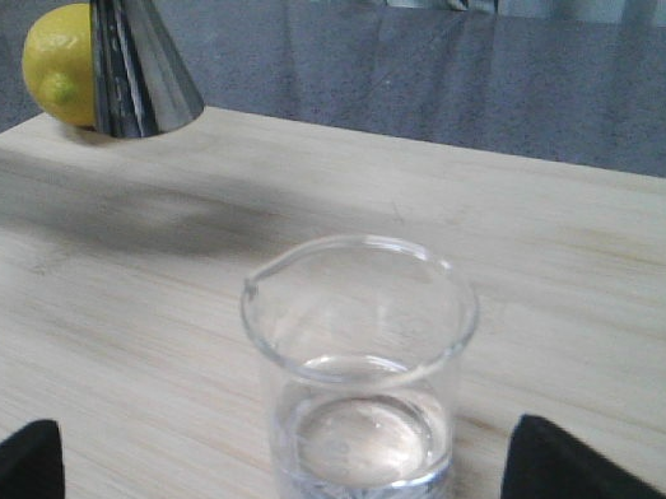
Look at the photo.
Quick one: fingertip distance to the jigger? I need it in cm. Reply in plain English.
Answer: The separation between the fingertips and the jigger measures 15.8cm.
